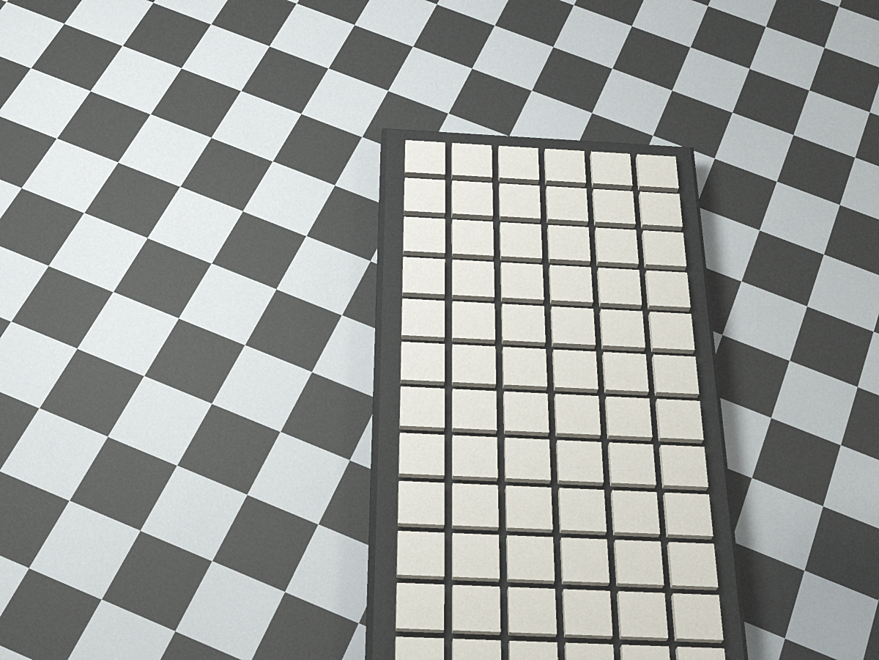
I need the actual distance from pixel 575,283 to pixel 694,563, not the on-screen one. A rough figure will do. 120 mm
I need the actual distance from pixel 617,388 to pixel 614,563, not the on-screen one. A rough figure will do. 69 mm
I need the actual distance from pixel 73,380 to pixel 679,400, not the on-screen one. A rough figure will do. 224 mm
Where along the depth axis is pixel 73,380, counting from the camera? A rough figure will do. 555 mm
Checking: how far is pixel 575,283 from my camera right now? A rough figure will do. 578 mm
What's the depth to pixel 258,137? A rough figure will do. 621 mm
Find the distance between pixel 617,388 and the camera. A rough figure will do. 555 mm
